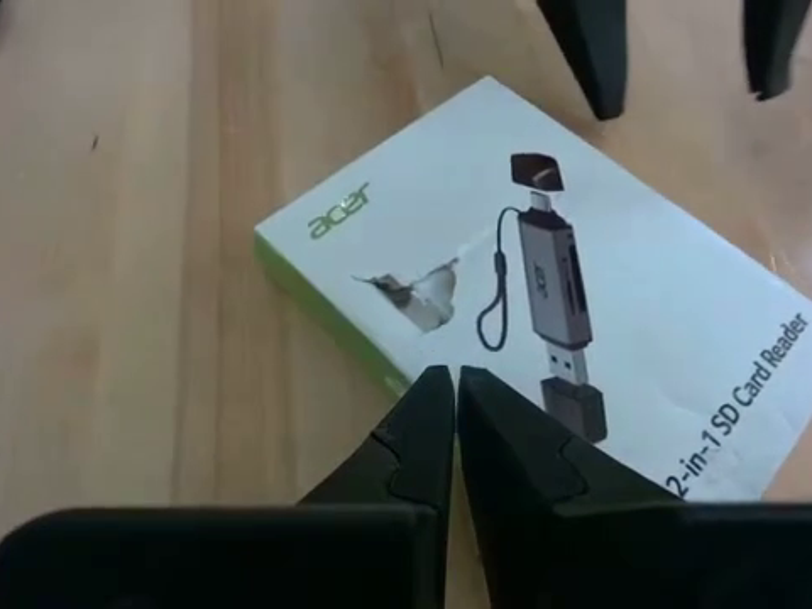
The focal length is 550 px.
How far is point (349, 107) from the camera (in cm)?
16.1
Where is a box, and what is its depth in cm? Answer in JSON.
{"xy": [711, 361], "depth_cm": 11.3}
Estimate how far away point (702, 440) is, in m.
0.10
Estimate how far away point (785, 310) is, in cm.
12.2
